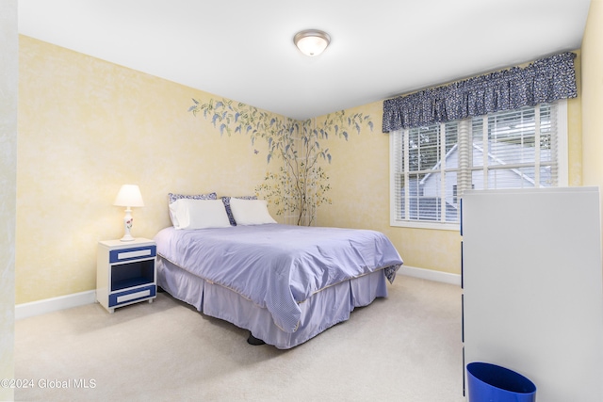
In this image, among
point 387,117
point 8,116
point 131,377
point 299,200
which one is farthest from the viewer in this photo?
point 299,200

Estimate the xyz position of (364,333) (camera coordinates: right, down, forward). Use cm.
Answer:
(50, 105, 224)

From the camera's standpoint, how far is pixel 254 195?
4555 millimetres

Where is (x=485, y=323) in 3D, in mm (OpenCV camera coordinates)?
(872, 580, 1339)

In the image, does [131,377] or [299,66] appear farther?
[299,66]

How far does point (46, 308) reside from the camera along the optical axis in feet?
8.64

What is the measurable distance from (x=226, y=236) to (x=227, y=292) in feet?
1.91

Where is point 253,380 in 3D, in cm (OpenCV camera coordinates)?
(-28, 106, 166)

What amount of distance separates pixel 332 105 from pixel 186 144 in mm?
2267

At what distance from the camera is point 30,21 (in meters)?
2.34

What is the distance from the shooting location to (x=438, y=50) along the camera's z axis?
279cm

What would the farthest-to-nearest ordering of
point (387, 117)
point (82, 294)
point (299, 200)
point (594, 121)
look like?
point (299, 200) > point (387, 117) > point (82, 294) > point (594, 121)

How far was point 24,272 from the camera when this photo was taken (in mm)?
2555

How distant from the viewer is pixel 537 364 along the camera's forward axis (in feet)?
3.98

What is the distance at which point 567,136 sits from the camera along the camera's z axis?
2818 mm

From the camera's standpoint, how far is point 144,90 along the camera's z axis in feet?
10.8

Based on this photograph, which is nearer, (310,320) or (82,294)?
(310,320)

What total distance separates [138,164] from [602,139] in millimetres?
4056

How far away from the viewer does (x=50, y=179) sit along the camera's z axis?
267 cm

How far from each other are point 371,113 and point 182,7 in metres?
2.91

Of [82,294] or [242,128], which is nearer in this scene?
[82,294]

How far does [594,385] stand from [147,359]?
91.5 inches

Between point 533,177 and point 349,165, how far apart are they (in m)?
2.34
